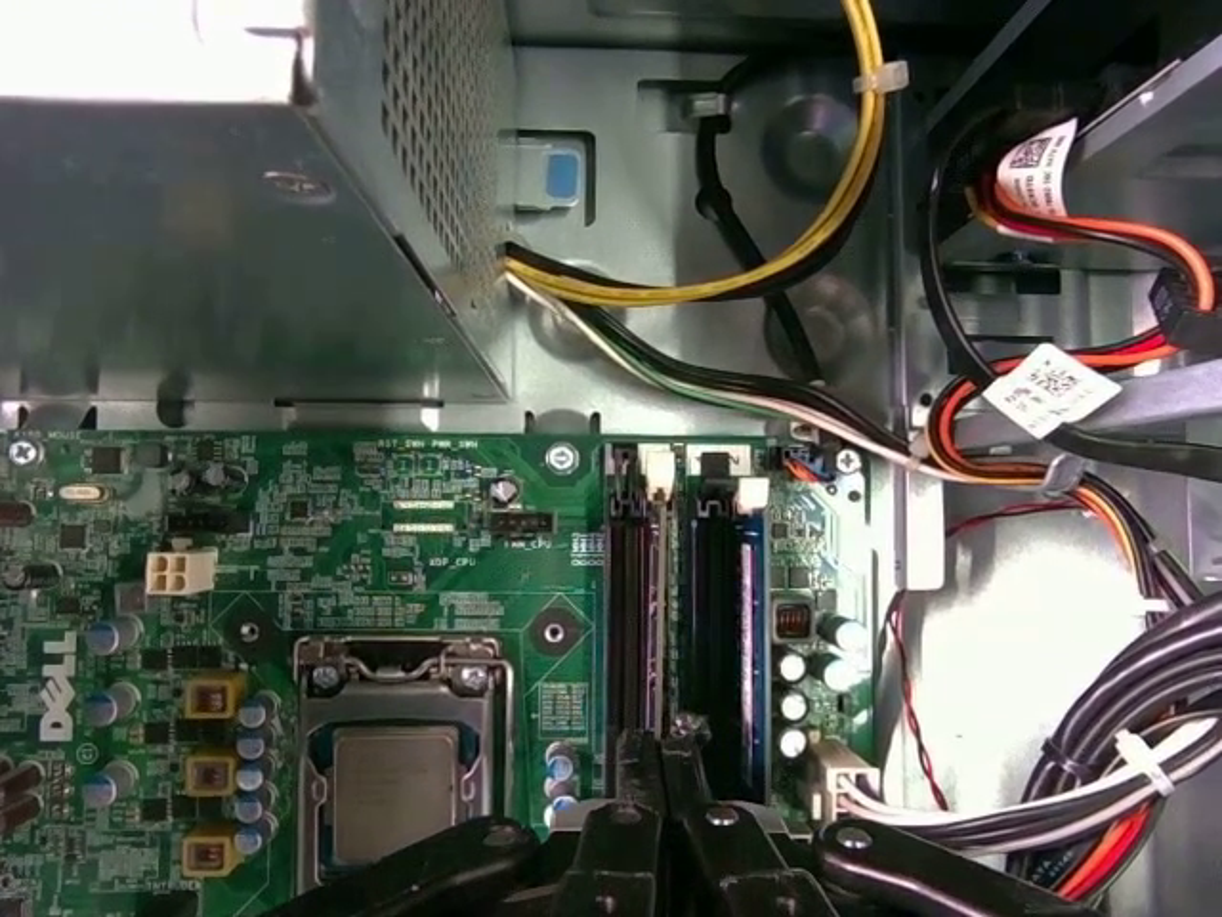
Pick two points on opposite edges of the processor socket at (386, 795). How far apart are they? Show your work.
True size ≈ 2.9 cm
Edges: (332, 797), (456, 794)
Apparent size = √((456 − 332)² + (797 − 794)²) = 124 px
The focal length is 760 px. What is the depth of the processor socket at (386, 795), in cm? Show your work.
Distance from the camera = focal length × true size / apparent size = 760 × 2.9 / 124 = 17.8 cm
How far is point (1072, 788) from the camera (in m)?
0.146
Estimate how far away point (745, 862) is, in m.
0.091
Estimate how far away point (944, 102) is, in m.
0.196
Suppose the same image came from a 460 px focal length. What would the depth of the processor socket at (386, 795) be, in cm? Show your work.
Distance from the camera = focal length × true size / apparent size = 460 × 2.9 / 124 = 10.8 cm
